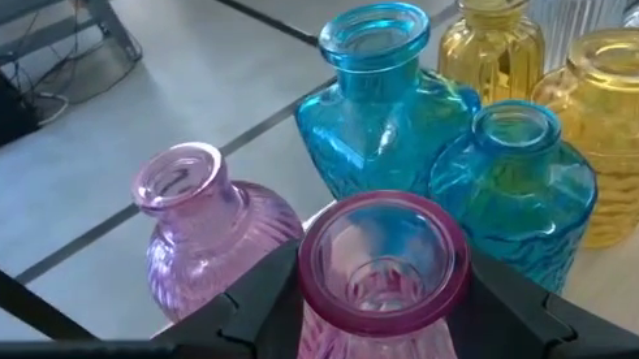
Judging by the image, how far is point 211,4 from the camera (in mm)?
3063

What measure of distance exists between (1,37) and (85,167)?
1.07m

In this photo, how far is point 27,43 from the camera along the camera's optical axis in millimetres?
2454

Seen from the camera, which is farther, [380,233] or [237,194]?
[237,194]

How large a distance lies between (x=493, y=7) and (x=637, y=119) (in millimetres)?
85

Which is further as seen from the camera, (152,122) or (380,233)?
(152,122)

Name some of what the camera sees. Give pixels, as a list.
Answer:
- ribbed pink glass vase [379,290]

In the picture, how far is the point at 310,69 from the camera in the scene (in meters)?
2.17

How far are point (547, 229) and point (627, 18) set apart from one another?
17.0cm

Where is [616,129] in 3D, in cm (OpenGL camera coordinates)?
(12.8, 2.2, -17.5)

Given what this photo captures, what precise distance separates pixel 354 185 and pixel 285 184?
1.44 meters

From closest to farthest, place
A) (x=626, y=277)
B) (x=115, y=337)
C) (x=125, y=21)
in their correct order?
(x=626, y=277) < (x=115, y=337) < (x=125, y=21)

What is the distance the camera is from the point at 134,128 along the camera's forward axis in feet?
6.95

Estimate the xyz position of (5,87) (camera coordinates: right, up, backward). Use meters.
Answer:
(-1.580, 0.462, -2.195)

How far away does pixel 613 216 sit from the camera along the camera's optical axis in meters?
0.20

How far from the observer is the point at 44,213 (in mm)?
1784

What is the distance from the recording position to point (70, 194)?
184.2cm

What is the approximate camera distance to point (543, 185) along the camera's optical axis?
0.15 m
